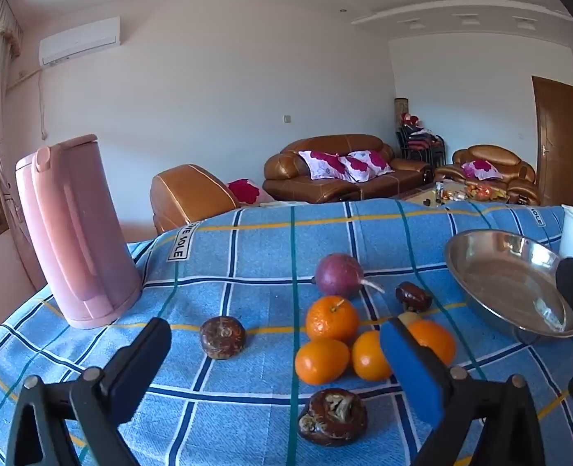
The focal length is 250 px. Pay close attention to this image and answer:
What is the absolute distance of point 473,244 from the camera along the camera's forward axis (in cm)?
28.4

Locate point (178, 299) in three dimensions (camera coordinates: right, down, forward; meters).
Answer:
(-0.133, 0.081, 0.282)

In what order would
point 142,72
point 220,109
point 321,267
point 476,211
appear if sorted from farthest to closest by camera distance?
point 220,109, point 142,72, point 476,211, point 321,267

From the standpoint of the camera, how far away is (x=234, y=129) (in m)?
2.398

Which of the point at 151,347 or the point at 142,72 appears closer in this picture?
the point at 151,347

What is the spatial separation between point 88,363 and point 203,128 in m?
2.421

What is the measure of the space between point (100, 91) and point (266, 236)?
2392 millimetres

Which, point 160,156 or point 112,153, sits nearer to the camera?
point 112,153

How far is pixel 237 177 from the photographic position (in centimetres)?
254.5

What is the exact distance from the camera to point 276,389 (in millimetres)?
165

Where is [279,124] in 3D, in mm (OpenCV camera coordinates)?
(-71, -1240, 2674)

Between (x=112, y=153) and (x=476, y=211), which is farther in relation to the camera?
(x=112, y=153)

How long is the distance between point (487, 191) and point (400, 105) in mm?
3034

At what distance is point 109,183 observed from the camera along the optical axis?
181.6cm

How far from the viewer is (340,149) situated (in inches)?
113.48

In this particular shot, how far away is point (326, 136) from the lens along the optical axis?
2862mm

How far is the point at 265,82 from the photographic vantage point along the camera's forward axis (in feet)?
8.030

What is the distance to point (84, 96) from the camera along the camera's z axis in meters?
1.442

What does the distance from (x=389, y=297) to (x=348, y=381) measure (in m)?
0.116

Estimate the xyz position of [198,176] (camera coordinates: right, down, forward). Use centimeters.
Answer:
(-46.3, -30.7, 126.2)

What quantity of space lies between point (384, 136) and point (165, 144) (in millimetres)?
3315

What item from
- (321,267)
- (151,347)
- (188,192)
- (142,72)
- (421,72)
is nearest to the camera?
(151,347)

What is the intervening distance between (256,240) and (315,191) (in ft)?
6.035
